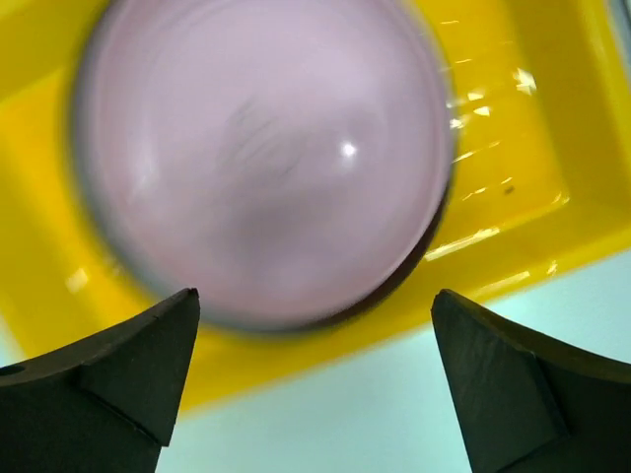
Question: I'm trying to tell which is farther from the camera, the pink plate at (261, 159) or the bin at (513, 197).
Answer: bin

Question: I'm trying to tell which is farther from the camera, the spot at pixel (251, 23) or the spot at pixel (525, 343).
Answer: spot at pixel (251, 23)

Question: I'm trying to tell which is farther from the camera, the spot at pixel (448, 291) or the spot at pixel (21, 375).
Answer: spot at pixel (448, 291)

Question: I'm trying to tell which is farther from the camera, the spot at pixel (355, 243) or the spot at pixel (520, 452).
Answer: spot at pixel (355, 243)

Question: Tell me if the spot at pixel (383, 37) is beyond 9 cm from the camera. Yes or no?
Answer: yes

Question: How long would a straight line from the pink plate at (261, 159) to the bin at (513, 197) be, in cm?
Answer: 16.1

